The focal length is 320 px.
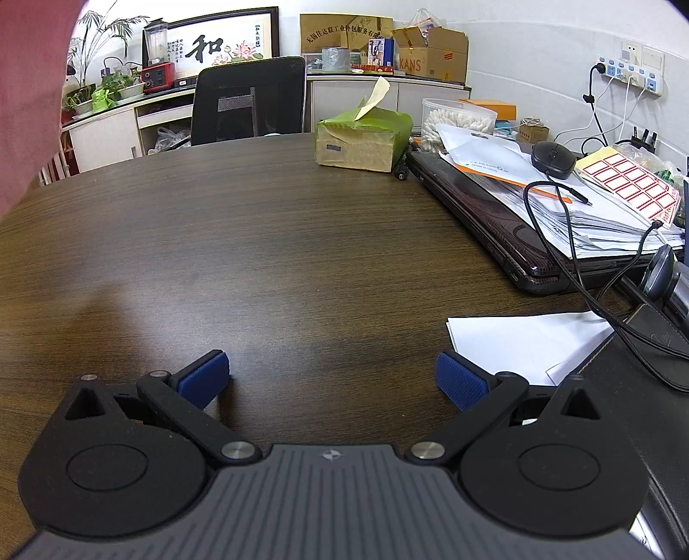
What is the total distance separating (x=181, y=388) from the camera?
3.48 inches

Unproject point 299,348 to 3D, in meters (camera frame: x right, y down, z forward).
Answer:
(-0.018, 0.033, 0.158)

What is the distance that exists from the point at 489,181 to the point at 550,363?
0.19m

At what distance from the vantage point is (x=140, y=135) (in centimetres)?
116.1

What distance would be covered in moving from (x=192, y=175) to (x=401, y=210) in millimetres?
255

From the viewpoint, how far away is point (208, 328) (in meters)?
0.17

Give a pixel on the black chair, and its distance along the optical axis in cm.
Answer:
[250, 99], 89.1 cm

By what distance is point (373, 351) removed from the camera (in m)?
0.16

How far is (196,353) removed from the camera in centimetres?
15.3

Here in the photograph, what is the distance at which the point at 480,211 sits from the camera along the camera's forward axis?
0.727 ft

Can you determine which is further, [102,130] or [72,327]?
[102,130]

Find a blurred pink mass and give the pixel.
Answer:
(30, 86)

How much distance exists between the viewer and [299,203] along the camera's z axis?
0.932ft

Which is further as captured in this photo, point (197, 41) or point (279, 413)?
point (197, 41)

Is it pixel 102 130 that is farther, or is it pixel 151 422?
pixel 102 130

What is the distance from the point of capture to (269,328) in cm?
16.8

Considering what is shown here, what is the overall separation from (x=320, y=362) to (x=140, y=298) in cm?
12.8

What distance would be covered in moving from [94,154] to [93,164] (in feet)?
0.17

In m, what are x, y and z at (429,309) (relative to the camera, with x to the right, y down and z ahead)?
(0.055, 0.015, 0.179)
